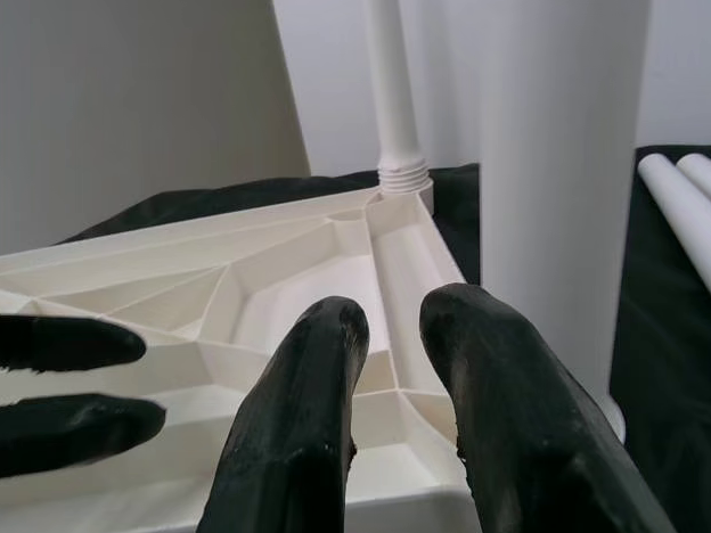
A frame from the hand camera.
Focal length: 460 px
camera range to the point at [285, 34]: 0.512 m
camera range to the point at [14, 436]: 0.146 m
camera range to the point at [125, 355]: 0.228 m
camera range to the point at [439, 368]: 0.093 m
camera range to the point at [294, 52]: 0.515 m
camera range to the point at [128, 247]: 0.358 m
